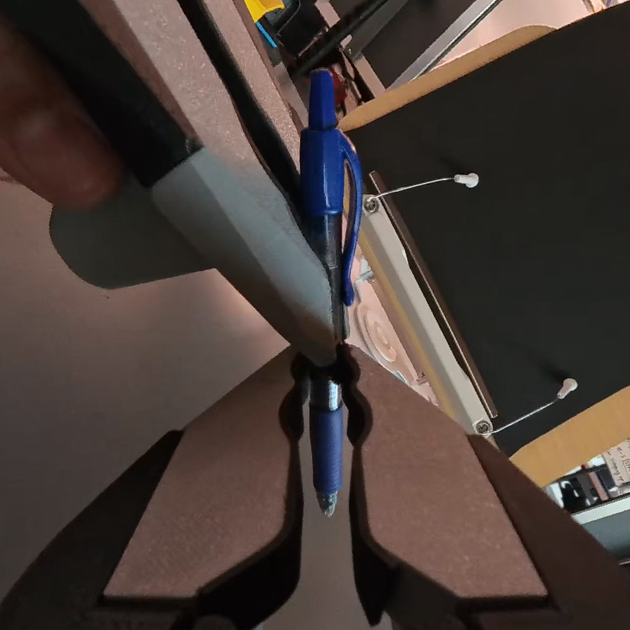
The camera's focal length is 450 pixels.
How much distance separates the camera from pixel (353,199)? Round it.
It's 12 cm away.
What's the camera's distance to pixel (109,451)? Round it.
It's about 17 cm away.
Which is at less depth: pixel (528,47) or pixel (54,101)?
Pixel (54,101) is nearer the lens.
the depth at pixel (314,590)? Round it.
22 cm.
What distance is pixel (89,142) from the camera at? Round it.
The camera is 10 cm from pixel (89,142).
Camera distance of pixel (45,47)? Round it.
It's about 8 cm away.
